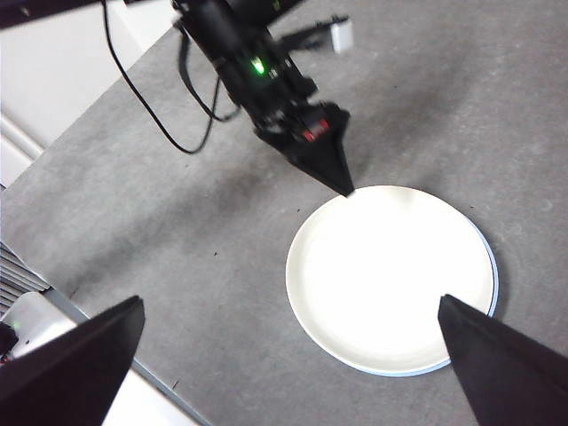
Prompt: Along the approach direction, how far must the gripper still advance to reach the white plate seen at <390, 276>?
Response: 26.7 centimetres

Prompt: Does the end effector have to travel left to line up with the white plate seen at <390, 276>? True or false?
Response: false

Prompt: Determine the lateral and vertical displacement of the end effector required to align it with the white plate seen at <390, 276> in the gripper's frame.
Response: 10.5 centimetres right, 14.6 centimetres down

